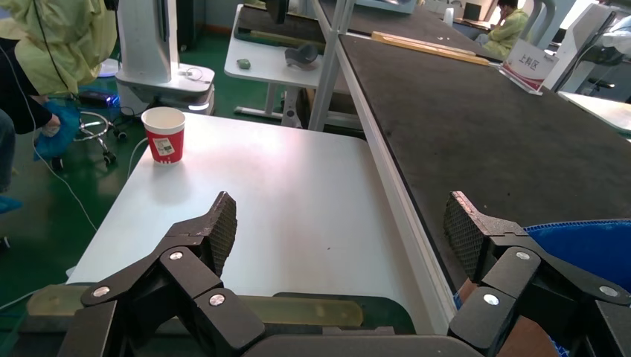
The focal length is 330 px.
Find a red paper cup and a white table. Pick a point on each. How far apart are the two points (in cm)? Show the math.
Red paper cup: pixel (163, 134), depth ≈ 65.9 cm
White table: pixel (298, 193), depth ≈ 74.1 cm
Difference in the image plane ≈ 29.8 cm
Depth difference = 74.1 - 65.9 = 8.2 cm
Distance = √(difference in the image plane² + depth difference²) = √(29.8² + 8.2²) = 30.9 cm
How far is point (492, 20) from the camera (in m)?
4.901
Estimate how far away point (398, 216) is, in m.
0.451
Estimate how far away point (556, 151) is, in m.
0.665
